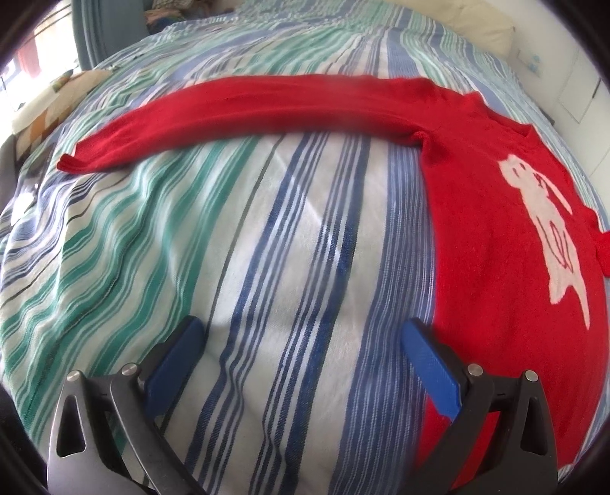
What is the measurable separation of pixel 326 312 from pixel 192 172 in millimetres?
108

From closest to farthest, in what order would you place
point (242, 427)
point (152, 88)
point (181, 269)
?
point (242, 427) → point (181, 269) → point (152, 88)

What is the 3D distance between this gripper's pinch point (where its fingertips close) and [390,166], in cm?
10.8

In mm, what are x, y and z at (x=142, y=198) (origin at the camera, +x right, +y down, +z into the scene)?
(-94, -32, 114)

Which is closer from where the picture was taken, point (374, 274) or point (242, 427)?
point (242, 427)

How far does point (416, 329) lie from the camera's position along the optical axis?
8.2 cm

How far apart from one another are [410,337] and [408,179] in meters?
0.098

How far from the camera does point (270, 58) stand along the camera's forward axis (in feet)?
0.758

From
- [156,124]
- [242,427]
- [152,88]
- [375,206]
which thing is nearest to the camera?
[242,427]

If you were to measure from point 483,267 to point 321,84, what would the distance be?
200 millimetres

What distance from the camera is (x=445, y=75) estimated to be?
0.282 m

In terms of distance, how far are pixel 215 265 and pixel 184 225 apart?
0.030 metres

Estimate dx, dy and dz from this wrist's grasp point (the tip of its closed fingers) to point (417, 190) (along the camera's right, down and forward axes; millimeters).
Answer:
(73, -74, 0)

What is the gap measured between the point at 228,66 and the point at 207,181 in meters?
0.222

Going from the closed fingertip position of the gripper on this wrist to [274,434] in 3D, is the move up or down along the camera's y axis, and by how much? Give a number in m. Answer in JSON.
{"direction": "down", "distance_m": 0.033}

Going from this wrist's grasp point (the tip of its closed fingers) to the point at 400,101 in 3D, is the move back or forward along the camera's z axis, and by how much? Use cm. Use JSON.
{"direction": "forward", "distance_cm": 5.7}

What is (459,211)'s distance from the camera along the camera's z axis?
0.123 meters

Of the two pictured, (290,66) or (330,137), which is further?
(290,66)

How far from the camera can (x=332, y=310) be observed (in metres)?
0.093

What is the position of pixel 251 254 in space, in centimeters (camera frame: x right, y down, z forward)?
(-2.2, 0.1, 10.1)

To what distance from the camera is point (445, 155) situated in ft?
0.479

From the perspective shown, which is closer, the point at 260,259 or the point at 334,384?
the point at 334,384

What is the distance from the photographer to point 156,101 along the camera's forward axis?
0.163m

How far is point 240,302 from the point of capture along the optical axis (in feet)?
0.299

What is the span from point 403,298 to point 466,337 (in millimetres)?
40

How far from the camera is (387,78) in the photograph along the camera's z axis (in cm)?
22.3

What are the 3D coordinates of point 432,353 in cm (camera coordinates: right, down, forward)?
(4.7, 3.6, 6.9)
